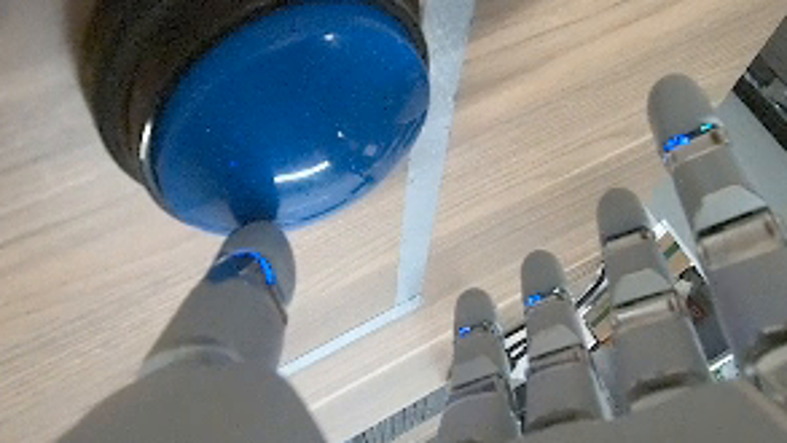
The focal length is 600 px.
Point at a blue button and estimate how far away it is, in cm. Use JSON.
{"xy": [291, 119], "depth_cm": 13.3}
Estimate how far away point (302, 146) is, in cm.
13.8
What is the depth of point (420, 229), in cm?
29.9
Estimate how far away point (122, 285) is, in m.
0.212
